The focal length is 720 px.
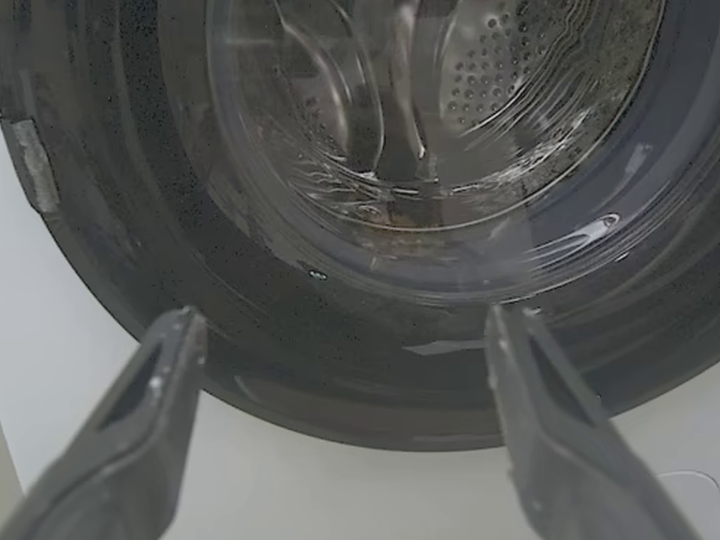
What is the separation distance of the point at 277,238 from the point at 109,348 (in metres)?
0.126

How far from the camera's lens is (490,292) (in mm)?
469

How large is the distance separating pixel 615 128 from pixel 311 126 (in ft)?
0.650

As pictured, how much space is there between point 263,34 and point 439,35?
105mm

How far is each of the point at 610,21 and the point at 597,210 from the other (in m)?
0.118

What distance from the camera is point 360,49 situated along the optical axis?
0.423m

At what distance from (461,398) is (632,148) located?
7.75 inches

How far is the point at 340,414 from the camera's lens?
46.7 cm

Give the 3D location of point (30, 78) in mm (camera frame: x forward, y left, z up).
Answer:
(335, 153, 89)

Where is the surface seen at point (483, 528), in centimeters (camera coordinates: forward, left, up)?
(60.3, -10.3, -21.8)

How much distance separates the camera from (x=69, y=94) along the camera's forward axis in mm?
344

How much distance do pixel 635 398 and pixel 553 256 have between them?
11.0 cm

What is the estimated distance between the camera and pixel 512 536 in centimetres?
61.9

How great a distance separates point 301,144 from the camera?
438mm

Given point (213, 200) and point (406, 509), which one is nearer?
point (213, 200)

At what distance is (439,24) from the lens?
1.392 ft

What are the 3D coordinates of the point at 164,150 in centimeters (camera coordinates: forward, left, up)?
(37.9, 10.2, 6.3)

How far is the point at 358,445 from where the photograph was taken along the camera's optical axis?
47.8 cm

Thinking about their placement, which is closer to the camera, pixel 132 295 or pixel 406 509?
pixel 132 295

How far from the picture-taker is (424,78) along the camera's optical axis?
441mm
